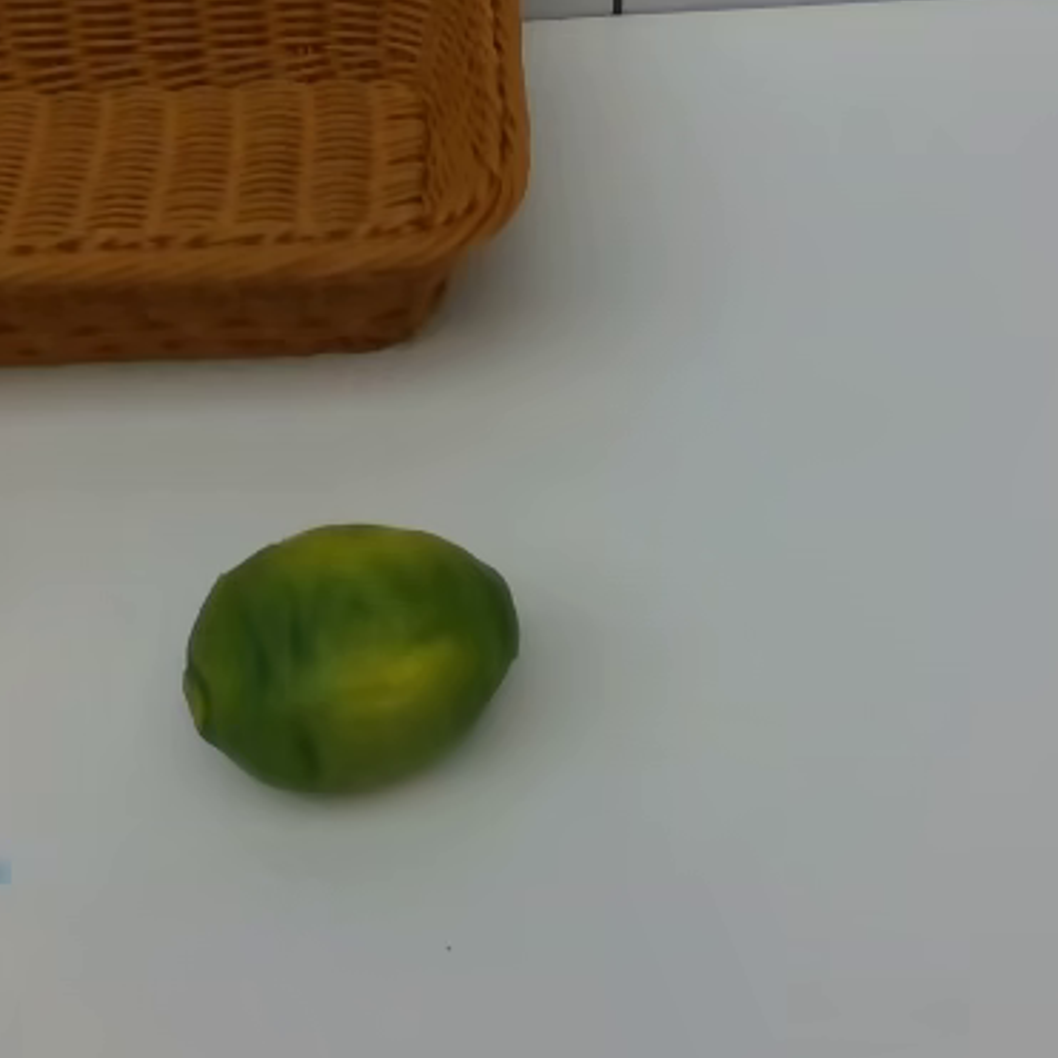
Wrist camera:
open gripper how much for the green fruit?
7.9 cm
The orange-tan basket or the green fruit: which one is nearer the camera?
the green fruit
